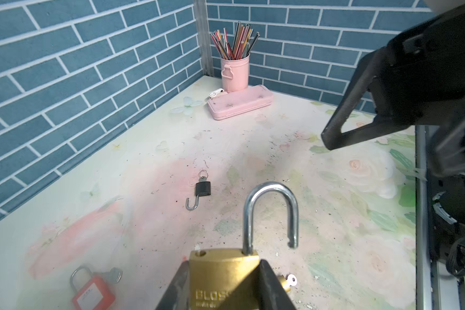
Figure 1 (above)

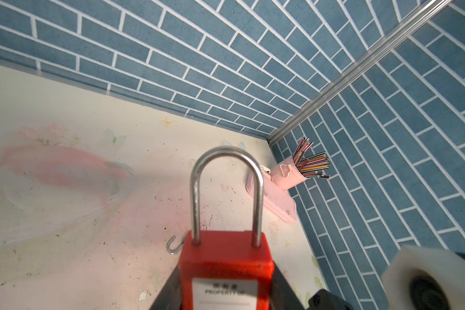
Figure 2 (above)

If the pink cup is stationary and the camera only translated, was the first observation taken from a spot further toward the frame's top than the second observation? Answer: No.
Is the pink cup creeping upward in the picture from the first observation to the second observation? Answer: No.
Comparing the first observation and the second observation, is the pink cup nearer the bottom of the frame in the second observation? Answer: Yes.
